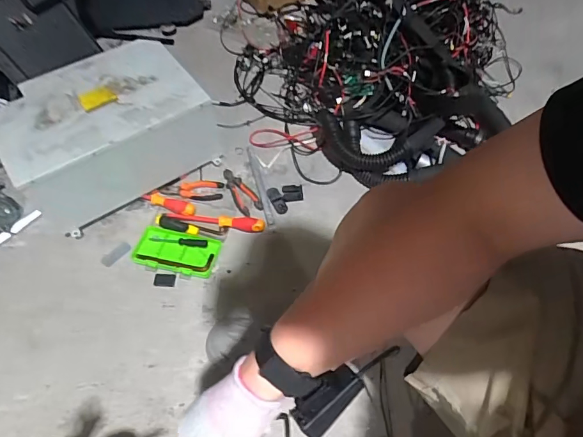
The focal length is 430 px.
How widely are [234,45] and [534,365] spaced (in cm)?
128.9

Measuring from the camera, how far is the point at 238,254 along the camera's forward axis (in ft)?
3.27

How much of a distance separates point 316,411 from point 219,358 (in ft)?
1.54

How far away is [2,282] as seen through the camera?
99.9 cm

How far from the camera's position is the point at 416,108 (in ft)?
3.71

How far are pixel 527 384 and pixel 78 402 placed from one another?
0.82 m

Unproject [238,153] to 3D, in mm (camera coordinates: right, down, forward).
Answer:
(-139, -174, 1166)

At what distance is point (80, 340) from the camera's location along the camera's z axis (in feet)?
2.96

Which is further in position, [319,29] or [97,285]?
[319,29]

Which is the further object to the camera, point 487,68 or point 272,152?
point 487,68

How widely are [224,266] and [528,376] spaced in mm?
718

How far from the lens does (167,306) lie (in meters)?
0.94

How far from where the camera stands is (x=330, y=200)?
1.07m

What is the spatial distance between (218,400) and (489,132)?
984 millimetres

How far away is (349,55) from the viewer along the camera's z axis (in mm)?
1227

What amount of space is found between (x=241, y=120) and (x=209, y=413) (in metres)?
0.98

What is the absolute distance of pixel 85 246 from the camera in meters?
1.03

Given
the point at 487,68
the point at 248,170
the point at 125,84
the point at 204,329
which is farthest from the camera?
the point at 487,68

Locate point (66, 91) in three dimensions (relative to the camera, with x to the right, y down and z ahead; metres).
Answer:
(-0.495, -0.281, 1.005)

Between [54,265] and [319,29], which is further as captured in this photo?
[319,29]

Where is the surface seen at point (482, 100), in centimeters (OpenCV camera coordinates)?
(48.0, -29.6, 105.6)

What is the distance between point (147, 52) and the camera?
3.471 feet

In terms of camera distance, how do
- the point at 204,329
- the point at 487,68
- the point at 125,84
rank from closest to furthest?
the point at 204,329
the point at 125,84
the point at 487,68
